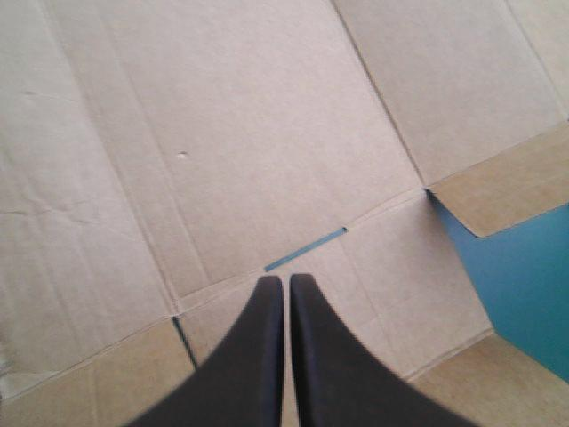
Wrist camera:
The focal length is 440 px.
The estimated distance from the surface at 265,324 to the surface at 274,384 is 17 mm.
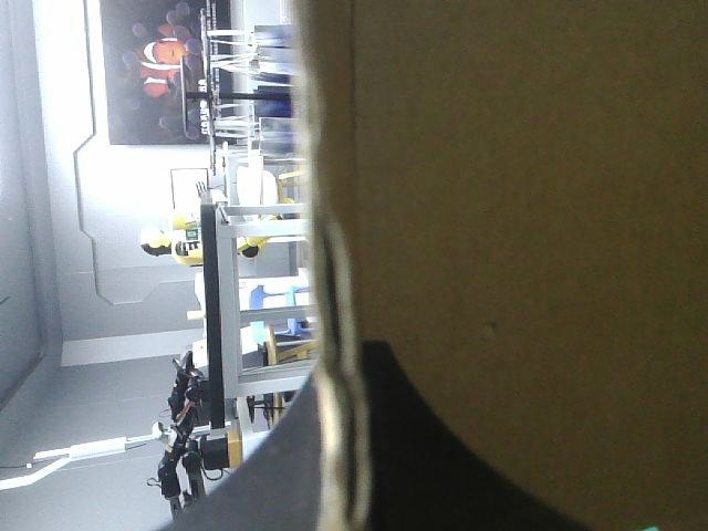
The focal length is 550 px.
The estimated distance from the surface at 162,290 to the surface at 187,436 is 3894 mm.
